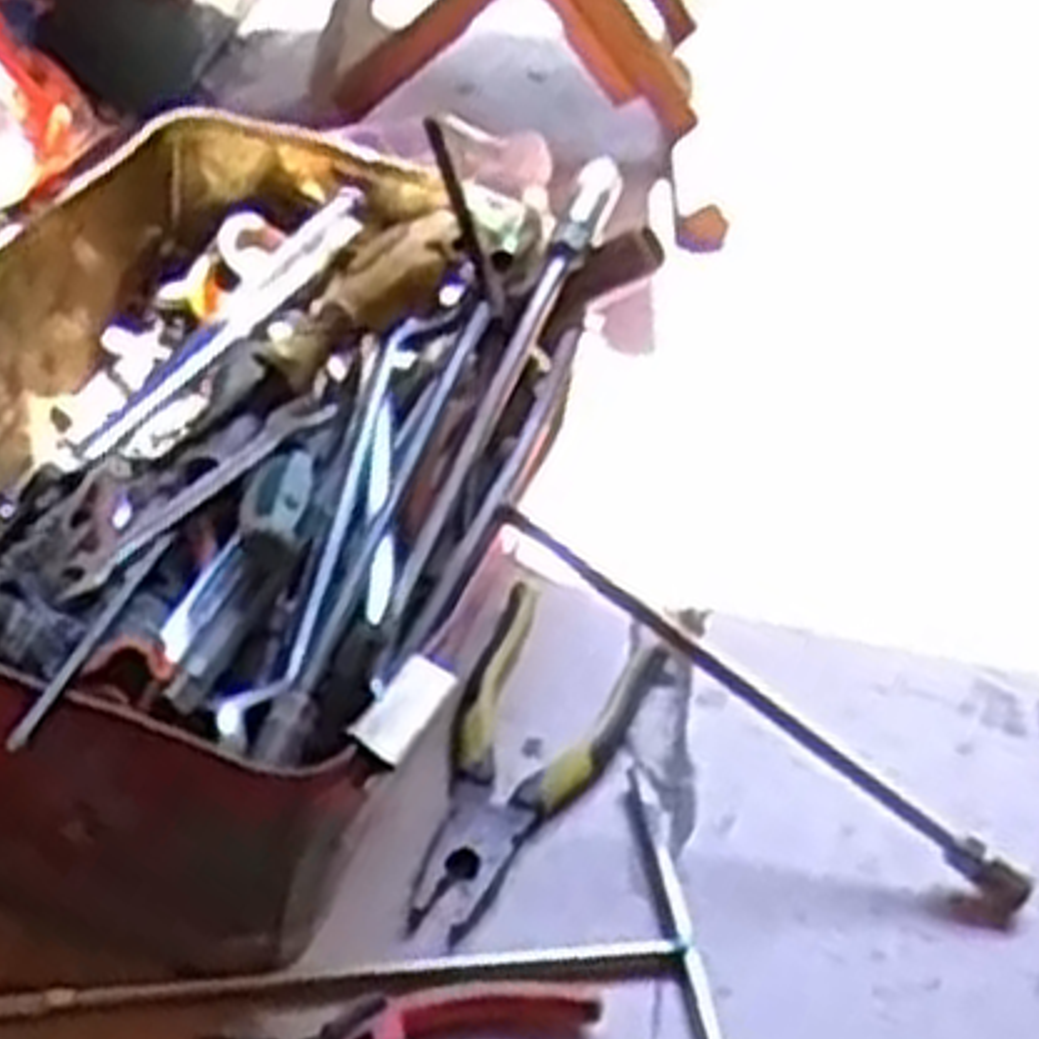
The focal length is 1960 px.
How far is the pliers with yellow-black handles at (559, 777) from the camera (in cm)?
84.4
